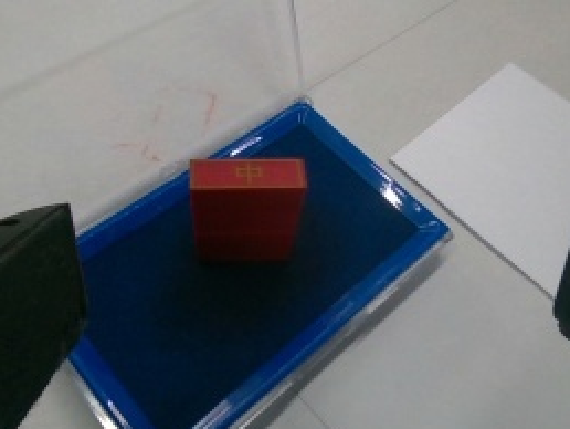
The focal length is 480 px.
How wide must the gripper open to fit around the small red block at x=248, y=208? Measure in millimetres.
33 millimetres
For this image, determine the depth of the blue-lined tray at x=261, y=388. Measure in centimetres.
14.8 centimetres
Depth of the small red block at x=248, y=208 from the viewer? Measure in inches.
5.5 inches
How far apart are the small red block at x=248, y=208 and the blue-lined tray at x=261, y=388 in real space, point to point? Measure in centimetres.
5.5 centimetres
